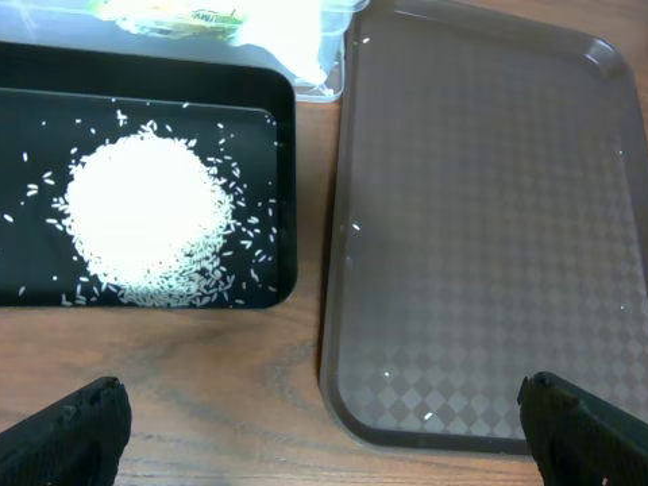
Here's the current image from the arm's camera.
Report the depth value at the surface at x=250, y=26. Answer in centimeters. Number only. 34.3
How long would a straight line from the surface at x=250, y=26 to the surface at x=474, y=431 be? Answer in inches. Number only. 13.8
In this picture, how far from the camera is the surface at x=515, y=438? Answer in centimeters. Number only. 31.9
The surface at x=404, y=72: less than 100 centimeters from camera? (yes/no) yes
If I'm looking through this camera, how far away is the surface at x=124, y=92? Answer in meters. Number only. 0.342
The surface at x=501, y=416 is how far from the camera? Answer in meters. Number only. 0.323
